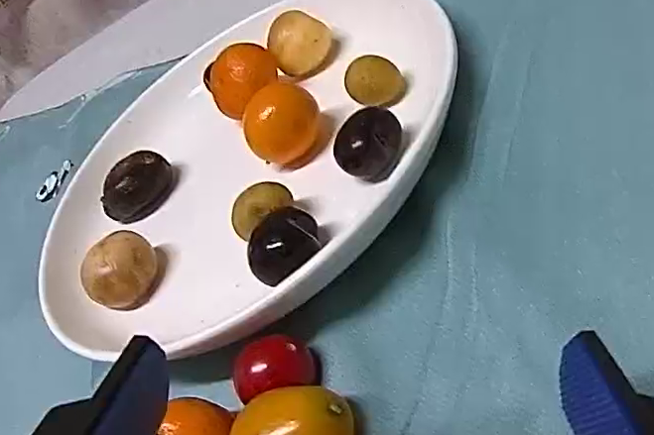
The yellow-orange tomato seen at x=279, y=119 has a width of 4 centimetres.
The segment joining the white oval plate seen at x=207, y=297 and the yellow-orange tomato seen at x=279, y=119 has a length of 9 centimetres.
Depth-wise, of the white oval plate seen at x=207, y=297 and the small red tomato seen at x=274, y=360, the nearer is the small red tomato.
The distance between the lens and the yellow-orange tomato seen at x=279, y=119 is 28 centimetres.
